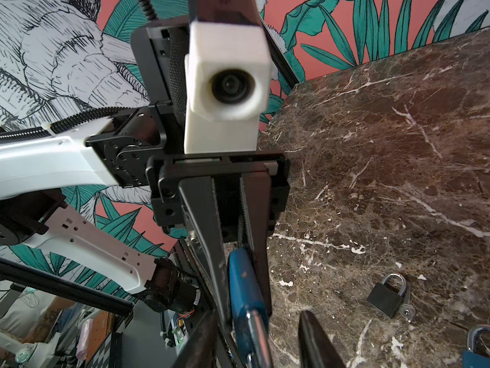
Query: left or right: gripper position relative to the silver key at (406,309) in the image? Return JSON.
Result: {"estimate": "left"}
Query: On which side of the small black padlock does the gripper appear in the picture, right or left? Return JSON.
Result: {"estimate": "left"}
